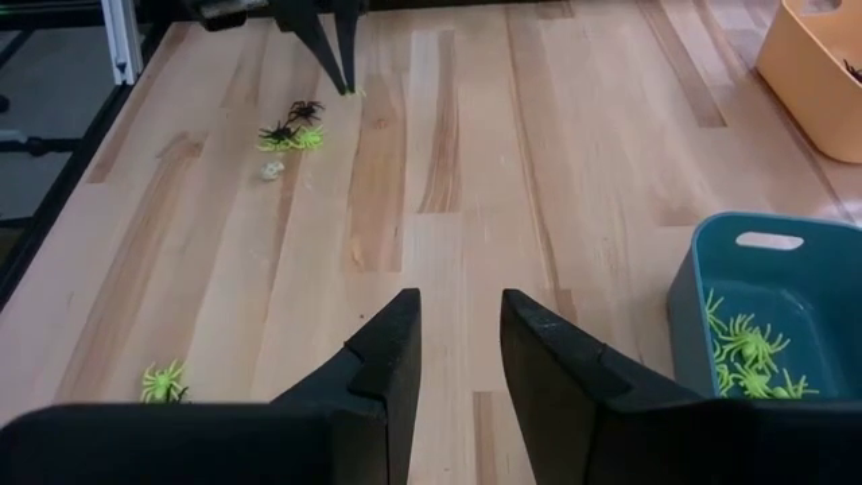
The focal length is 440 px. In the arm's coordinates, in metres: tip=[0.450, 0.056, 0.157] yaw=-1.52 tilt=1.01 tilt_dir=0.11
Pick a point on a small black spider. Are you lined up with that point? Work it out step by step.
Small black spider: at (303, 108)
Going straight down, the gripper lands at: (473, 449)
Error right in the image ≈ -0.136 m
Error up in the image ≈ 0.280 m
Image right, in the arm's axes = (cos(yaw), sin(yaw)) = (cos(-1.52), sin(-1.52)) = (0.051, -0.999)
Image up, in the arm's axes = (-sin(yaw), cos(yaw)) = (0.999, 0.051)
Move = error right × image right + error up × image up = -0.136 × (0.051, -0.999) + 0.280 × (0.999, 0.051) = (0.273, 0.150) m
Goal = tip + move = (0.450, 0.056) + (0.273, 0.150) = (0.723, 0.206) m
Distance to move = √(0.273² + 0.150²) = 0.311 m
Lined up (within 0.02 m)? 0.311 ≥ 0.02, so no
